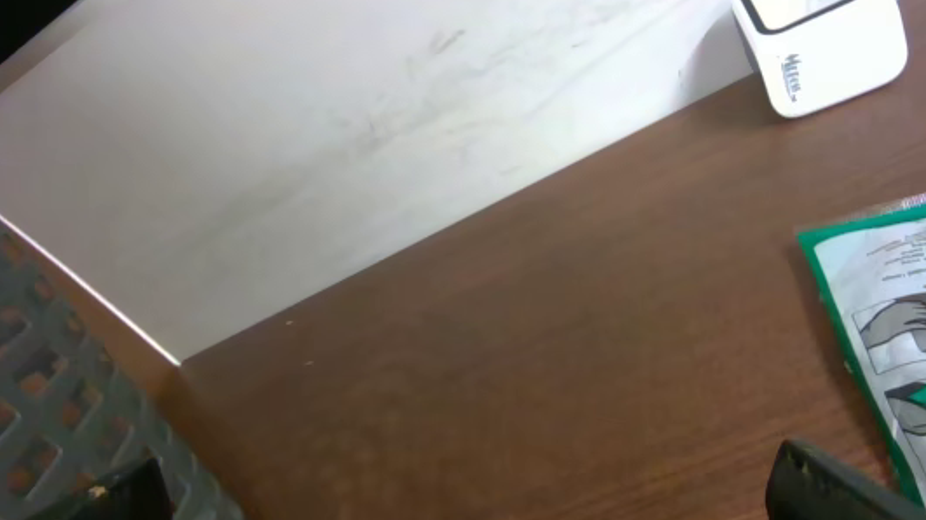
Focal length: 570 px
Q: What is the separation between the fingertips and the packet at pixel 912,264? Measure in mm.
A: 277mm.
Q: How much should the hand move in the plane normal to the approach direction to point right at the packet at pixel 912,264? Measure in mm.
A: Right: 215mm / down: 35mm.
